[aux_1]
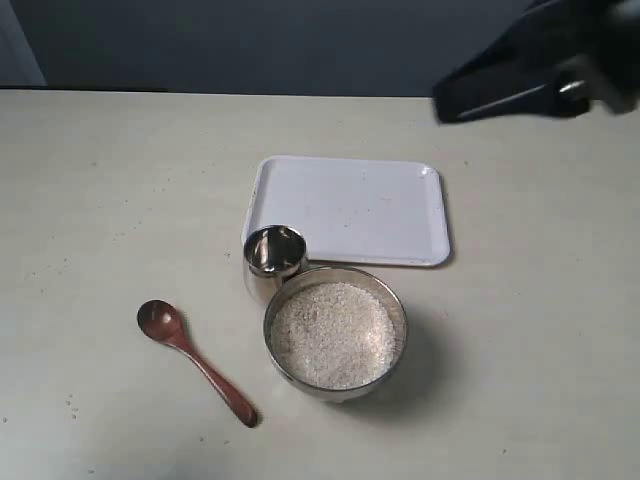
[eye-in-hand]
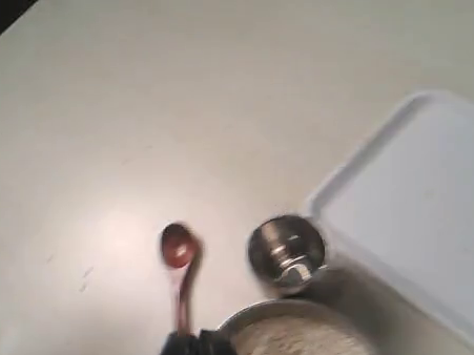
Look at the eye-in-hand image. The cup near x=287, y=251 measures 2.4 inches across.
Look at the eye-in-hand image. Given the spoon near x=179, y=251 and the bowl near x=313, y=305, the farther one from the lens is the spoon.
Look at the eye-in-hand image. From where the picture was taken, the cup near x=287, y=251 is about 16.5 inches away.
